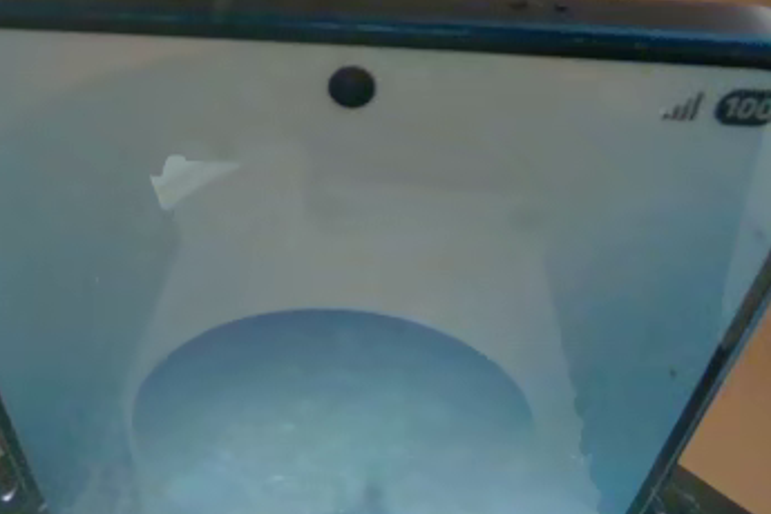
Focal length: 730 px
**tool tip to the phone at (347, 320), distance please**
4.0 centimeters

